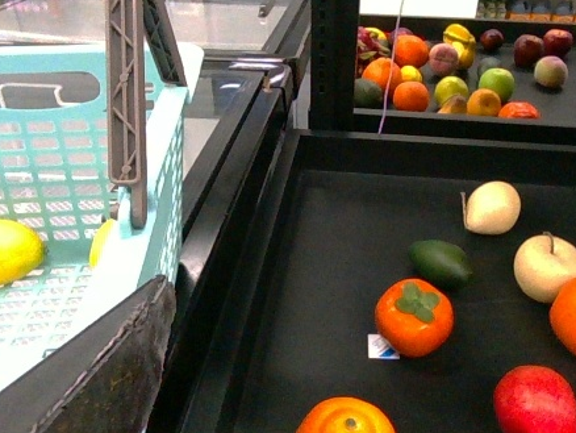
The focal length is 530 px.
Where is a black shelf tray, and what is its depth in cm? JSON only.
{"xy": [311, 288], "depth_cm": 69.1}
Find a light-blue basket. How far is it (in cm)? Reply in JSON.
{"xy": [33, 141], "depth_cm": 45.1}
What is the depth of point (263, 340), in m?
0.614
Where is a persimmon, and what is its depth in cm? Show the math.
Pixel: (412, 316)
Opposite edges: (388, 287), (441, 345)
Size in pixels = sqrt((441 - 388)**2 + (345 - 287)**2) = 79 px
True size ~ 8.6 cm
Depth = focal length * true size / size in pixels = 530 * 8.6 / 79 = 57.7 cm
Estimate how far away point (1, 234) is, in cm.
44.1
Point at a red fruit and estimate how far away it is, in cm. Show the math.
Pixel: (537, 407)
Opposite edges: (502, 428), (573, 392)
Size in pixels = sqrt((573 - 502)**2 + (428 - 392)**2) = 80 px
True size ~ 7.5 cm
Depth = focal length * true size / size in pixels = 530 * 7.5 / 80 = 49.7 cm
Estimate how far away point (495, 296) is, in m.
0.684
